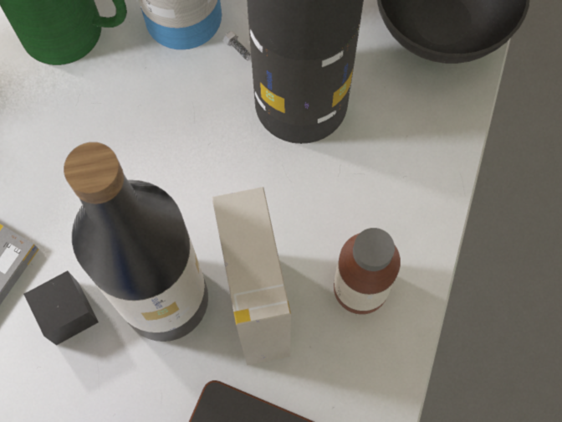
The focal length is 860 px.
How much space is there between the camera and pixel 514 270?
1.457 metres

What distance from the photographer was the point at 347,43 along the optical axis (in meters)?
0.653

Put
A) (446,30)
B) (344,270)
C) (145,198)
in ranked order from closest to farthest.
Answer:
(145,198)
(344,270)
(446,30)

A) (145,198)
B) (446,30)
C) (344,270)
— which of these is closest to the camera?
(145,198)

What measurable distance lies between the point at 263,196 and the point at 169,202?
7.0cm

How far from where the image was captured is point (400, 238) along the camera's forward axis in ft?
2.507

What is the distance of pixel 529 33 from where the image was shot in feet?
5.277

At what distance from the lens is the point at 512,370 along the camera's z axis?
140.2 cm

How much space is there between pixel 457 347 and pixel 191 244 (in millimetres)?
897

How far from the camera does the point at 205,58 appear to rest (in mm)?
826

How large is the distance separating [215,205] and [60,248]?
22.6 centimetres

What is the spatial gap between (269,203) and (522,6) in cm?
29.2

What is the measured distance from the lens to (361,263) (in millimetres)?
635

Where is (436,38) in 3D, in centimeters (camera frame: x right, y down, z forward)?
(14.9, -16.6, 82.6)

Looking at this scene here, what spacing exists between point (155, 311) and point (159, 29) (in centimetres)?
29.9

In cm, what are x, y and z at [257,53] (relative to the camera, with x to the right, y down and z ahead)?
(-1.9, -12.5, 67.9)

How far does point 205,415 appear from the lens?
70.6 centimetres

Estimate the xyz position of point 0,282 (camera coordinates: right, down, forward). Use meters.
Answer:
(-0.243, 0.062, 0.737)

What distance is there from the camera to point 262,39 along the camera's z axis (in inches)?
25.50

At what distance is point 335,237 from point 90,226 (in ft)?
0.959

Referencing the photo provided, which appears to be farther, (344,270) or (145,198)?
(344,270)
